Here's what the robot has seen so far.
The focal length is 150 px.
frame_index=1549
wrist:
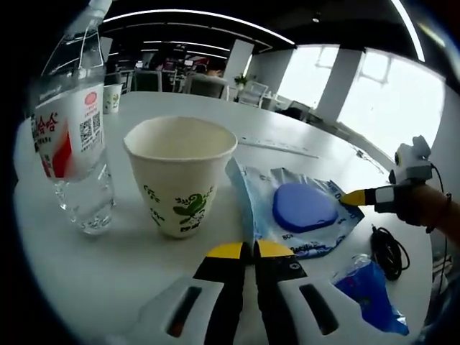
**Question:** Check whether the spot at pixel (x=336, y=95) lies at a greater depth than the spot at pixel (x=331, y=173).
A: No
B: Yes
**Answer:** B: Yes

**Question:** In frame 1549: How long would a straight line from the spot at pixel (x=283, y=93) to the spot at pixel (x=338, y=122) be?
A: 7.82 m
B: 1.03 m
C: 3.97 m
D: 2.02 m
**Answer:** D: 2.02 m

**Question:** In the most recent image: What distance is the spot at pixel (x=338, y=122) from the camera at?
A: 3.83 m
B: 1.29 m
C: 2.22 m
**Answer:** C: 2.22 m

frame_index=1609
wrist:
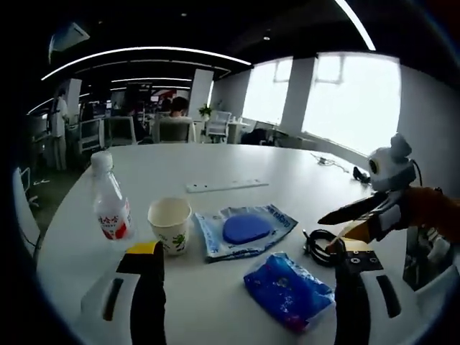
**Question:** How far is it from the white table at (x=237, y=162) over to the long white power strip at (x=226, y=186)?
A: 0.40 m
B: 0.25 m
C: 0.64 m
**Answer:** B: 0.25 m

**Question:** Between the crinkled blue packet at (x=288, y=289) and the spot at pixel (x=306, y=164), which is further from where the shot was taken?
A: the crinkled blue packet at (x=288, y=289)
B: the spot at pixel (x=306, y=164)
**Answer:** B: the spot at pixel (x=306, y=164)

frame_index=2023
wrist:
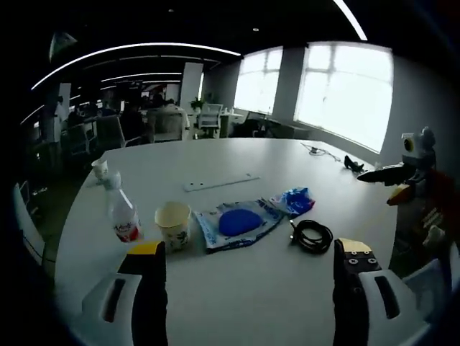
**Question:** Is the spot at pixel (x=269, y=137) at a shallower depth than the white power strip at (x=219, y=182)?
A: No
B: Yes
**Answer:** A: No

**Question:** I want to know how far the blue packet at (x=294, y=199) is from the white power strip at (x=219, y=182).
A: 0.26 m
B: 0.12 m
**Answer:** A: 0.26 m

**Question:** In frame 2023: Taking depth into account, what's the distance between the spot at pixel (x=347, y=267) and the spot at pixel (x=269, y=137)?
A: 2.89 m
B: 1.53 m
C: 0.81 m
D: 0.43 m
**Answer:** A: 2.89 m

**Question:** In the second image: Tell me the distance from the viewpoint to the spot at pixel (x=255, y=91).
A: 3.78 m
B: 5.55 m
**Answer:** A: 3.78 m

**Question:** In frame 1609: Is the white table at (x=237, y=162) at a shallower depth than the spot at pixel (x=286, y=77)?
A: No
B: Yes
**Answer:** B: Yes

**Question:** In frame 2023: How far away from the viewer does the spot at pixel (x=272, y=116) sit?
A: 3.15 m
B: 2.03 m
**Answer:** A: 3.15 m

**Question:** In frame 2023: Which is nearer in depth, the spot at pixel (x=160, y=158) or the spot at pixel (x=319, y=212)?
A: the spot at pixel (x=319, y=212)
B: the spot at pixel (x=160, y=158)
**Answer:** A: the spot at pixel (x=319, y=212)

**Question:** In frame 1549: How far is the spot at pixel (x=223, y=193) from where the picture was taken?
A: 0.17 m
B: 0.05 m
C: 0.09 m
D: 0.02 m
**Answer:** A: 0.17 m

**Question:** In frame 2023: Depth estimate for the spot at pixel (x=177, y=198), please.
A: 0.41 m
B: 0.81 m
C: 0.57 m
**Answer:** A: 0.41 m

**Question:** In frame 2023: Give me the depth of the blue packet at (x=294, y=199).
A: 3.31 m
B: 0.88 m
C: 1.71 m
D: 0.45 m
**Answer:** D: 0.45 m

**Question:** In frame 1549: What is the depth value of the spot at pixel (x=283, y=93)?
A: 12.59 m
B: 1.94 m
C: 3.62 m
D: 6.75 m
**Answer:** C: 3.62 m

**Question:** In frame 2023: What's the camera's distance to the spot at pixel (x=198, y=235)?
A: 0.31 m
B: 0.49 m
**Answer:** A: 0.31 m

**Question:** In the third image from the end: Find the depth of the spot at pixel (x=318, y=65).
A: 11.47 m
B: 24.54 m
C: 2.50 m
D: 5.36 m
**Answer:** C: 2.50 m

